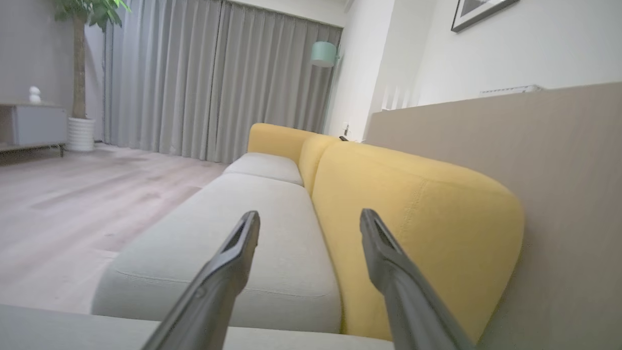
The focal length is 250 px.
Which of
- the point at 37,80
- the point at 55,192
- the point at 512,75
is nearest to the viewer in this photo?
the point at 512,75

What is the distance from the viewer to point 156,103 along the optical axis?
10.870 ft

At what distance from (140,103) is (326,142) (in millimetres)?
2930

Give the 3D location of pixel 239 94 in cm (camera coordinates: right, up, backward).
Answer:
(-95.7, 107.3, -342.2)

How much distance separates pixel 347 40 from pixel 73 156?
3.161m

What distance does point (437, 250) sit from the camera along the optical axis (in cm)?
47.3

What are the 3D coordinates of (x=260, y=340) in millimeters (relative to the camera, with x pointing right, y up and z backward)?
(-80, -263, -370)

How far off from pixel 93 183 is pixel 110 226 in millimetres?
815

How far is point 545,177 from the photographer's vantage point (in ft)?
1.689

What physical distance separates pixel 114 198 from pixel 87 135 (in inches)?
61.73

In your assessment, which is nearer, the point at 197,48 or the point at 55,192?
the point at 55,192

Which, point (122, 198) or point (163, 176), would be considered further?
point (163, 176)

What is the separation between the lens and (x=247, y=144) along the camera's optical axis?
3534 millimetres

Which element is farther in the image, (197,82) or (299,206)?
(197,82)

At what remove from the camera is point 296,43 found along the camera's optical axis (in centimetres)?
340.2

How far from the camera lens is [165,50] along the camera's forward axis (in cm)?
323.1

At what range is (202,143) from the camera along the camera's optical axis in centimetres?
346.4

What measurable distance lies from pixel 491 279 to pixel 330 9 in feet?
12.030

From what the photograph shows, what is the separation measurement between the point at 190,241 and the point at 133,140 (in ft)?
11.451

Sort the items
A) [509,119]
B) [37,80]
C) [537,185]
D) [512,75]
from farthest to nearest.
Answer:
[37,80] > [512,75] > [509,119] > [537,185]

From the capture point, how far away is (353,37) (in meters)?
2.685

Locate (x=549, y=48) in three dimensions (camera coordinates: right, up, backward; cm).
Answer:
(79.3, 42.0, -83.6)

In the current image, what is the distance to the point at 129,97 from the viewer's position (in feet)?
10.693
